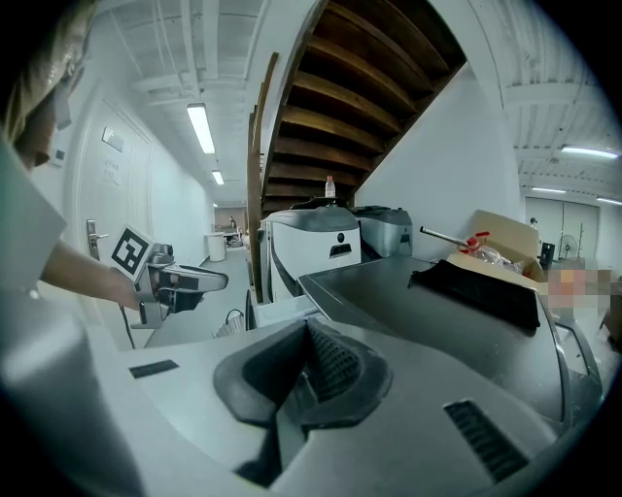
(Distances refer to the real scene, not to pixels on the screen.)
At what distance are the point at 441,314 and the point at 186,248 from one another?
11.760 feet

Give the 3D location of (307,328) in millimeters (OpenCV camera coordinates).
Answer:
(-3, 59, 98)

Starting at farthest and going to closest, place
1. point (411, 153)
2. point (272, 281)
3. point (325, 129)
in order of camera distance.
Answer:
point (411, 153), point (325, 129), point (272, 281)

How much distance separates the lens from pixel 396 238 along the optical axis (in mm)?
1064

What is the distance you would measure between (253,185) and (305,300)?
1564 mm

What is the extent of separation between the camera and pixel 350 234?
80.4cm

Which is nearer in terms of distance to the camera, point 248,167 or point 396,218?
point 396,218

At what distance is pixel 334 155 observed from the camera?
1341 mm

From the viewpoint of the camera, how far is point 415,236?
1325mm

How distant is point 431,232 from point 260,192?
64.25 inches

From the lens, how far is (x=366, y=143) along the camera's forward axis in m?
1.230

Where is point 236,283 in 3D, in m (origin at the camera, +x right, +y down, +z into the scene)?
(-1.273, 0.643, 2.300)

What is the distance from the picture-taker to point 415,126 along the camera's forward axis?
101.2 cm

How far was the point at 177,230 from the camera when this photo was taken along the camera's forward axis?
2148 millimetres

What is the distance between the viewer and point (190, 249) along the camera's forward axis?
2656 mm

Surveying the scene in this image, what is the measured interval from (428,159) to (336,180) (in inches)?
39.50

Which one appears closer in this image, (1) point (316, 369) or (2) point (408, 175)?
(1) point (316, 369)

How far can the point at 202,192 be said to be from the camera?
331.7 centimetres

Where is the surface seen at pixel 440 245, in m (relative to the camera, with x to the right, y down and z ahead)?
(1.202, -0.010, 1.110)

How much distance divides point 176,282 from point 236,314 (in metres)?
0.900

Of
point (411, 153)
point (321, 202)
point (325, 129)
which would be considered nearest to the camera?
point (321, 202)

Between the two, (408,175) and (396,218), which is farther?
(408,175)

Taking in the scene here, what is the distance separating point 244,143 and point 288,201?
1676 millimetres
